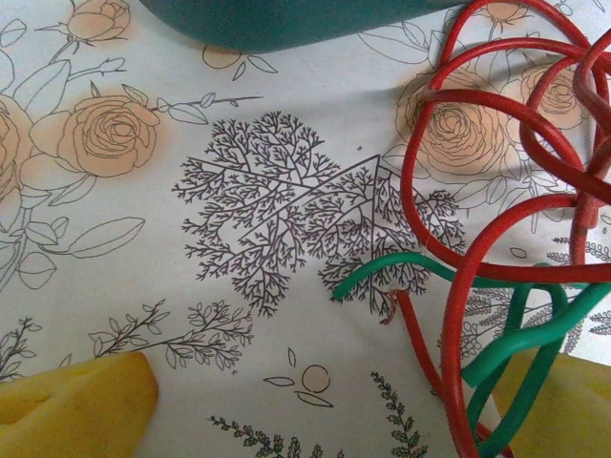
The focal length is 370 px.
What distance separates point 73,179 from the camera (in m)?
0.103

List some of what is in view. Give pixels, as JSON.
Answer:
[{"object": "green cable", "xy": [382, 265]}]

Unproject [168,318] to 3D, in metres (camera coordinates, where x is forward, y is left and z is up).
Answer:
(0.097, 0.037, -0.023)

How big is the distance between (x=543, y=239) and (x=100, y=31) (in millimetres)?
152

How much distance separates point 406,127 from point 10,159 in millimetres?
116

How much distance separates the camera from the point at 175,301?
0.098 meters

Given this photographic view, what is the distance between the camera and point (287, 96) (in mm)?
116

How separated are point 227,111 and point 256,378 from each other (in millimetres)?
77

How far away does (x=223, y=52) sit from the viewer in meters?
0.117

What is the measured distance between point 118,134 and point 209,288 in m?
0.052

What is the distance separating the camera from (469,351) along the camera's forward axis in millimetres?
104

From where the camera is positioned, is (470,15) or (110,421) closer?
(110,421)

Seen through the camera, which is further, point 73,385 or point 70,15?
point 70,15

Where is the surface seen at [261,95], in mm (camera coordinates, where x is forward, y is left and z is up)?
(115, 15, 42)

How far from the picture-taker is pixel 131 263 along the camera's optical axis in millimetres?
99

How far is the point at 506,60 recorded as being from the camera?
129mm

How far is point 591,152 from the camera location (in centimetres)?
12.5
